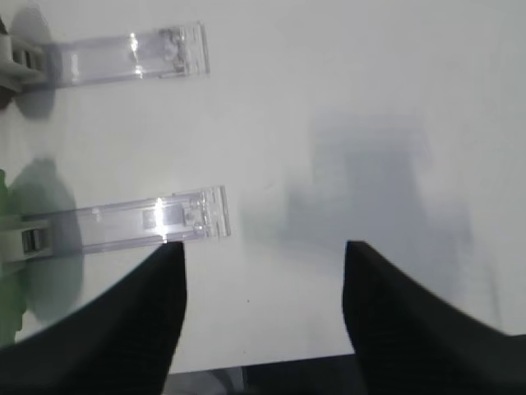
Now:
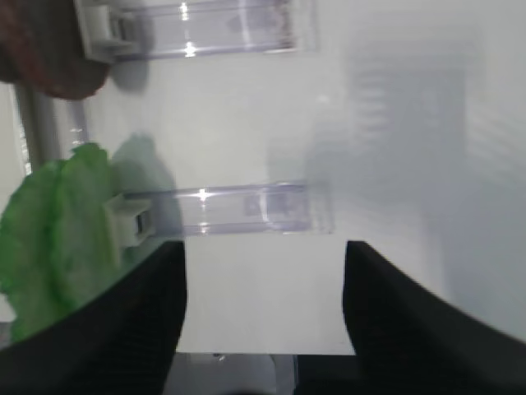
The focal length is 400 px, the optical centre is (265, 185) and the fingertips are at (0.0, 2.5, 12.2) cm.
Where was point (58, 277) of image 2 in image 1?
out of view
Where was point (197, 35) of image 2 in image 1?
[101, 65]
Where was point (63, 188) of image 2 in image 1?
out of view
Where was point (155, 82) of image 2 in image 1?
[61, 109]
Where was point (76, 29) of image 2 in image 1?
out of view
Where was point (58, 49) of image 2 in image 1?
out of view
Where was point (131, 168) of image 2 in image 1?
[32, 191]
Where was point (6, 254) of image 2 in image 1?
out of view
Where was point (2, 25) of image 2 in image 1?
out of view
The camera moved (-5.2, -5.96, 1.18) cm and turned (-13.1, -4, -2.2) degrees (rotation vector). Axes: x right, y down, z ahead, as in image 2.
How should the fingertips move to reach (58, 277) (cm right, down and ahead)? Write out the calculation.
Match in image 1: out of view, so can't triangulate
Depth ≈ 20.5 cm
Right of the camera = (x - centre x) · depth / focal length = (58 - 265) · 20.5 / 400 = -10.6 cm
Down from the camera = (y - centre y) · depth / focal length = (277 - 185) · 20.5 / 400 = 4.7 cm
From the fingertips = (right, down, depth) - fingertips = (-10.6, 4.7, 20.5) - (0.0, 2.5, 12.2) = (-10.6, 2.2, 8.3) cm
Between the fingers? no
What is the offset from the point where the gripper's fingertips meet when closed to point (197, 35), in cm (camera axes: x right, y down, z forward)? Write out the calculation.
Match in image 1: (101, 65)
Lens distortion: small
With the camera's turn undone = (101, 65) rotated by (13.1, 4, 2.2) degrees = (125, -46)
Shift in y = -46 - 35 = -81 px
Pixels from centre = -46 - 185 = -231 px
Depth = (focal length · move down - pixels from centre · move ahead) / shift = (400 · (-5.96) - (-231) · 1.18) / (-81) = (-2384 - (-272.58)) / (-81) = -2111.42 / (-81) = 26.1 cm
Right of the camera ≈ -4.4 cm
Down from the camera ≈ -9.6 cm
From the fingertips = (right, down, depth) - fingertips = (-4.4, -9.6, 26.1) - (0.0, 2.5, 12.2) = (-4.4, -12.1, 13.9) cm
Between the fingers? no
